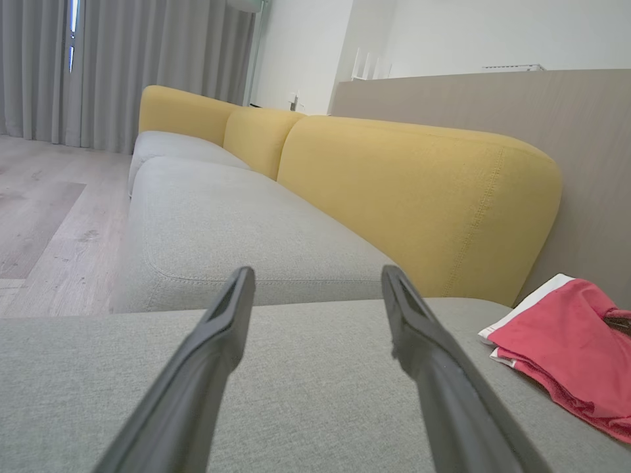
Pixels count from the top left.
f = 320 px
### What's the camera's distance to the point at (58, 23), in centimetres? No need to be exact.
The camera is separated from the point at (58, 23) by 250 centimetres.

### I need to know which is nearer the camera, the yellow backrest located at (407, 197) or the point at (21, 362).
Between the yellow backrest located at (407, 197) and the point at (21, 362), the one that comes first in depth is the point at (21, 362).

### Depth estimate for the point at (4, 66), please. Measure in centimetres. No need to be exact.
The point at (4, 66) is at a depth of 242 centimetres.

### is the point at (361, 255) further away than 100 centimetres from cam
no

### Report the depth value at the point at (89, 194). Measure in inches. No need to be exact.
The point at (89, 194) appears at a camera distance of 67 inches.

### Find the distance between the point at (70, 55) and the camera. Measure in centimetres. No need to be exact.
From where the picture was taken, the point at (70, 55) is about 262 centimetres away.

